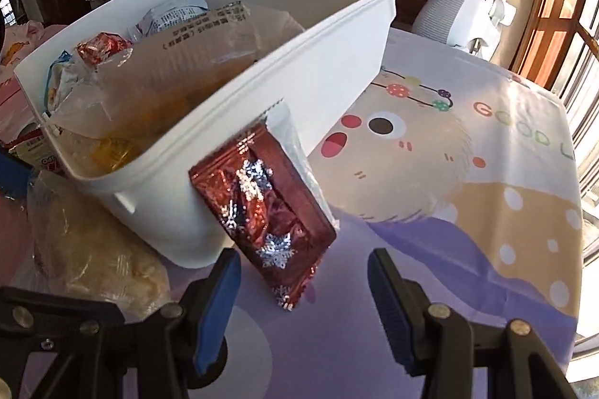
Query: I'm about to grab the red-orange snack seen at (253, 189). How wide is it, in millimeters? No need to be exact. Reply in plain English.
Result: The red-orange snack seen at (253, 189): about 36 mm.
Query: Is the white bin seen at (319, 70) farther from the camera than the red-orange snack seen at (253, 189), or is it the other way around? Reply in plain English.
Result: The white bin is the farther one.
